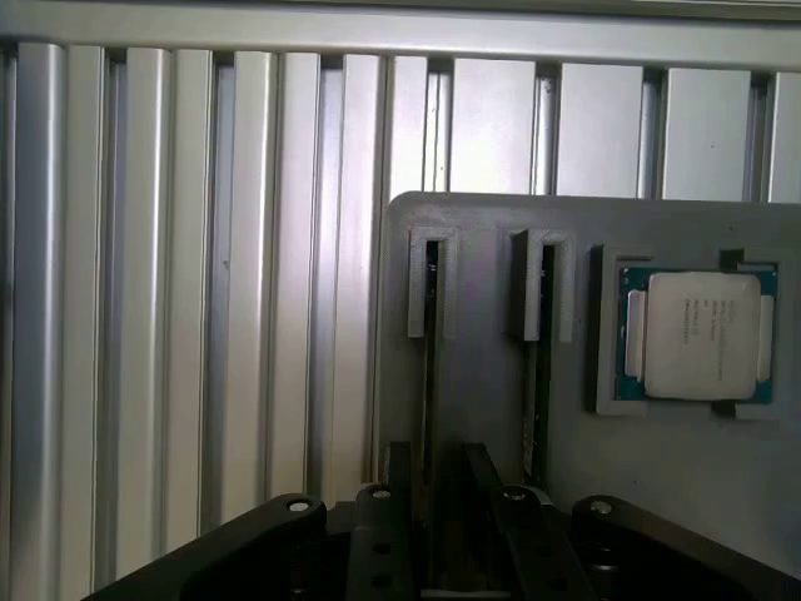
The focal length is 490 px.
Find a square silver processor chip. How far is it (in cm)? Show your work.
Position in the image: (702, 322)
Endpoints: (699, 400), (704, 272)
Apparent span = √((704 - 699)² + (400 - 272)²) = 128 px
Physical span ≈ 4.2 cm
Distance = focal length · physical span / apparent span = 490 · 4.2 / 128 = 16.1 cm
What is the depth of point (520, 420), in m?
0.175
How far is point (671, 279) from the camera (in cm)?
16.1
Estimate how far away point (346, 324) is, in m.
0.183
